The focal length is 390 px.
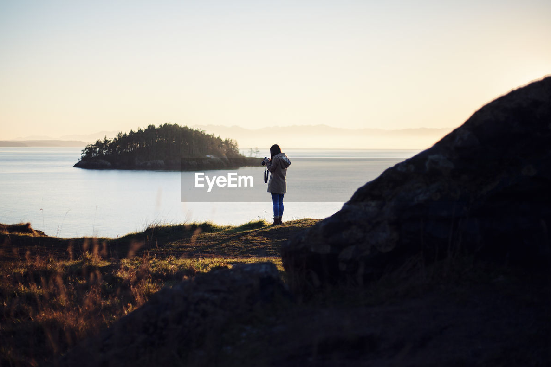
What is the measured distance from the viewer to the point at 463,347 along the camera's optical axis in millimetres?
2823

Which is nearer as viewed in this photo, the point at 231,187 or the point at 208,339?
the point at 208,339

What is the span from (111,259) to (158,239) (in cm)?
341

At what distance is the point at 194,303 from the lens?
3531 millimetres

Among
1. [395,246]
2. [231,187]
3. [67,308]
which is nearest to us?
[395,246]

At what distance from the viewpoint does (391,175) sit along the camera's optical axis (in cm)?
437

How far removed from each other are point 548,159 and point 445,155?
949 millimetres

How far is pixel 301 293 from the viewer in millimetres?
3972

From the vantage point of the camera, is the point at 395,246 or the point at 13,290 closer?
the point at 395,246

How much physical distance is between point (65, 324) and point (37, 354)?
1.51ft

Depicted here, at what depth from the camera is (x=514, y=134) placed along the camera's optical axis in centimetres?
413

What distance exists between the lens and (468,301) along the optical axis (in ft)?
11.4

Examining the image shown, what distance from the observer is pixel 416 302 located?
350cm

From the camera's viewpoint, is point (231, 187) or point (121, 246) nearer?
point (121, 246)

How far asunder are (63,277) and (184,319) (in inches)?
206

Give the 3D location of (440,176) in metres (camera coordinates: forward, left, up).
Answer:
(4.23, -1.78, 0.07)

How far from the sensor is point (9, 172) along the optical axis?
72732mm

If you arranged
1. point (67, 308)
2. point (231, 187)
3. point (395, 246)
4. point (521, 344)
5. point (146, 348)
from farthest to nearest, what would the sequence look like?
point (231, 187) > point (67, 308) > point (395, 246) > point (146, 348) > point (521, 344)

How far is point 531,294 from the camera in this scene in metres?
3.51

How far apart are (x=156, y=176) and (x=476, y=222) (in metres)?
70.2

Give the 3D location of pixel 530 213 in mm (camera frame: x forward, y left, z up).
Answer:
(3994, -2588, -307)

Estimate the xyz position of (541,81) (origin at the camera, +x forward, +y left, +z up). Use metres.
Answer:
(4.22, -2.86, 1.10)

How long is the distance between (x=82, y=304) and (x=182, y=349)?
133 inches
